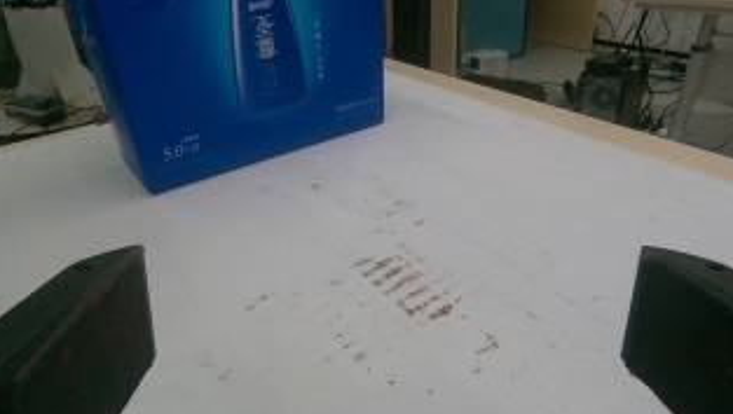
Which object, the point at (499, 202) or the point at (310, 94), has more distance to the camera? The point at (310, 94)
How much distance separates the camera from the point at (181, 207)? 42.6 cm
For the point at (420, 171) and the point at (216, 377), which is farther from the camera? The point at (420, 171)
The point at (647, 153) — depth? 45.5 cm
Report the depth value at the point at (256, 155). 48.6 cm
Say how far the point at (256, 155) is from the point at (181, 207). 9.3 cm
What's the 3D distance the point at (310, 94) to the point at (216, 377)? 31.0 cm
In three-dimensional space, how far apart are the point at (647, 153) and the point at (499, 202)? 16.1 cm
